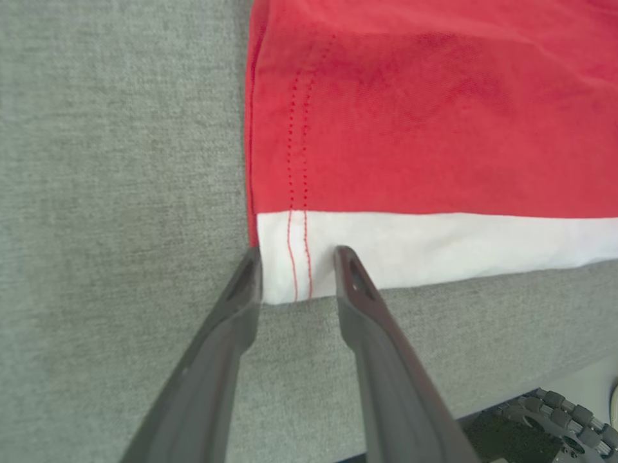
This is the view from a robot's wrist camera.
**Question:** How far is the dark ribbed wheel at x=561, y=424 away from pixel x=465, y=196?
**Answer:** Taking depth into account, the dark ribbed wheel at x=561, y=424 and pixel x=465, y=196 are 42.9 centimeters apart.

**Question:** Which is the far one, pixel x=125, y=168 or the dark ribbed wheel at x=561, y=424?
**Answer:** Between pixel x=125, y=168 and the dark ribbed wheel at x=561, y=424, the one lying at greater depth is the dark ribbed wheel at x=561, y=424.

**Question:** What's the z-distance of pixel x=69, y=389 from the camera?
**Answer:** The depth of pixel x=69, y=389 is 8.3 centimeters.

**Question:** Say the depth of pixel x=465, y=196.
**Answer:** The distance between the lens and pixel x=465, y=196 is 12.6 centimeters.

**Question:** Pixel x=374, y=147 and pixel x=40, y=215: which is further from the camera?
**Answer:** Between pixel x=40, y=215 and pixel x=374, y=147, the one that lies farther from the camera is pixel x=374, y=147.

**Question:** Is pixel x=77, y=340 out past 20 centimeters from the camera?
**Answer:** No.

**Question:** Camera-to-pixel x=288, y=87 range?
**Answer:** In this image, the depth of pixel x=288, y=87 is roughly 10.0 centimeters.

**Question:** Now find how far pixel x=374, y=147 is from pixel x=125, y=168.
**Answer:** The distance of pixel x=125, y=168 from pixel x=374, y=147 is about 8.0 centimeters.

